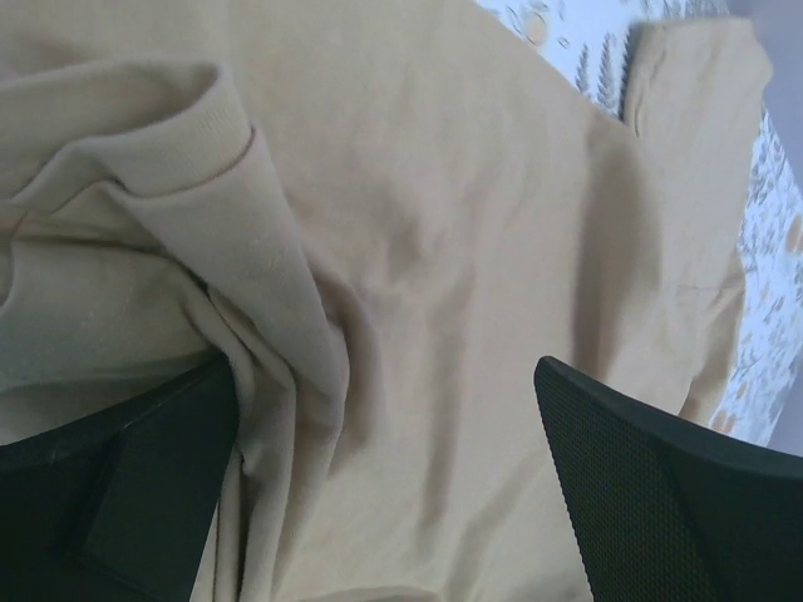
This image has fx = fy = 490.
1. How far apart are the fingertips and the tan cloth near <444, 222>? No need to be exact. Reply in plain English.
About 3 inches.
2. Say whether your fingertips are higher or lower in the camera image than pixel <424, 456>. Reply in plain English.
In the camera image, the fingertips appear higher than pixel <424, 456>.
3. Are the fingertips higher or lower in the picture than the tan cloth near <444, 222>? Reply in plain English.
The fingertips are lower in the picture.
